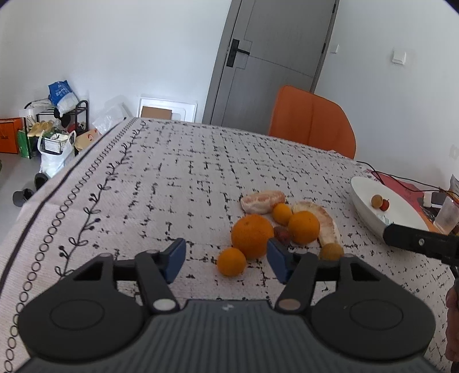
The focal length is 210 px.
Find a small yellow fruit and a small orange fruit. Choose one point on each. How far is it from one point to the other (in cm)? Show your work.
Small yellow fruit: pixel (332, 251), depth ≈ 20.5 cm
Small orange fruit: pixel (303, 224), depth ≈ 21.9 cm
Difference across the image ≈ 4.3 cm
Depth difference = 21.9 − 20.5 = 1.4 cm
Total distance = √(difference across the image² + depth difference²) = √(4.3² + 1.4²) = 4.5 cm
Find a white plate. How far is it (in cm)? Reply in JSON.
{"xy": [400, 213], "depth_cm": 34.0}
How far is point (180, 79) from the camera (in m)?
1.47
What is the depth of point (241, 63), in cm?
144.4
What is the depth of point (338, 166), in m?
0.49
